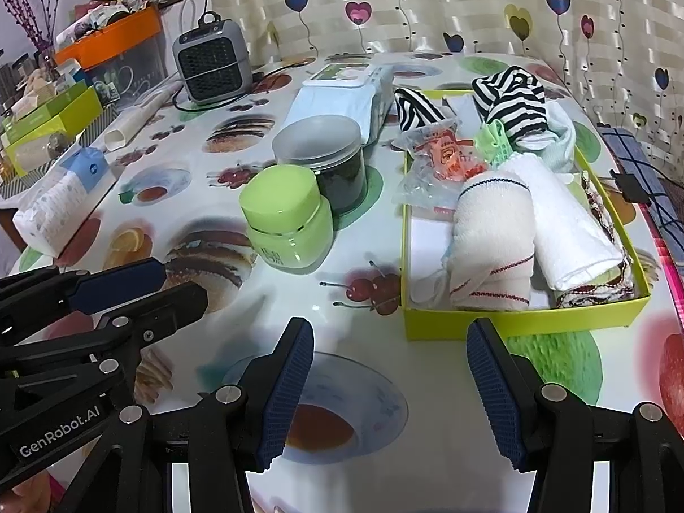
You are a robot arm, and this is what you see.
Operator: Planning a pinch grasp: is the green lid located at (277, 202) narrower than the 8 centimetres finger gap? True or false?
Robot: True.
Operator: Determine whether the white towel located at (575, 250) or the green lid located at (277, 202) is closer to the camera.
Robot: The white towel.
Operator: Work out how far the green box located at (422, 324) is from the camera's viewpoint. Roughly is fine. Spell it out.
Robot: Eighteen centimetres.
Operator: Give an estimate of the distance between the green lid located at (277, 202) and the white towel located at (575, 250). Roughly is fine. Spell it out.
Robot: Seventeen centimetres.
